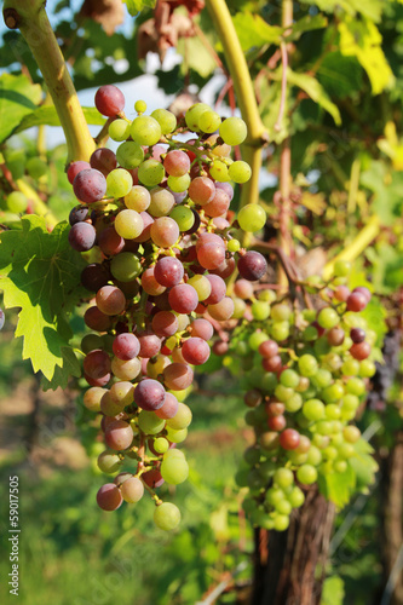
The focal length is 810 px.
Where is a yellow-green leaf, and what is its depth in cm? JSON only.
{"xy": [366, 51], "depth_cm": 64.6}
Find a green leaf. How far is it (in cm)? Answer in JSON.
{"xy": [53, 117], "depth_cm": 45.2}
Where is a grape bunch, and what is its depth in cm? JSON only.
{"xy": [155, 282], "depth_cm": 37.3}
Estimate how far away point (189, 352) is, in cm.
37.9
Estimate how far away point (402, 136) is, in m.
0.837
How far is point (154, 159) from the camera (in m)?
0.378
